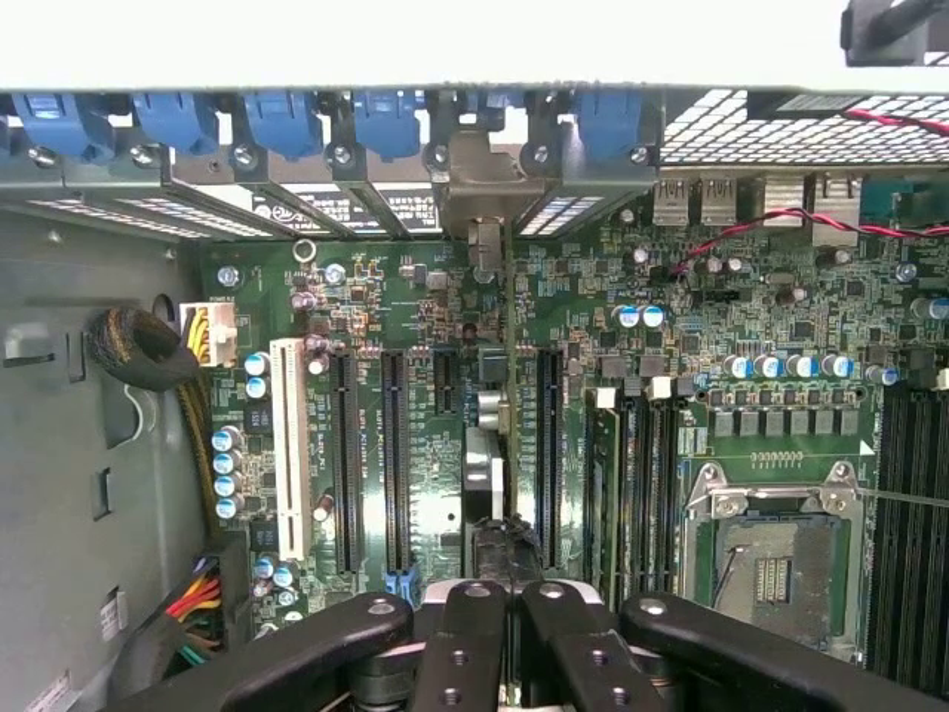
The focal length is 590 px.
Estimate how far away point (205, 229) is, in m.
0.19
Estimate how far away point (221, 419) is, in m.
0.23
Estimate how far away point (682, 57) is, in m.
0.08
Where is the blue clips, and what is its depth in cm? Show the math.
Position in the image: (283, 119)
Opposite edges: (250, 129), (321, 120)
Apparent size = √((321 − 250)² + (129 − 120)²) = 72 px
Physical size ≈ 1.3 cm
Distance = focal length × physical size / apparent size = 590 × 1.3 / 72 = 10.7 cm
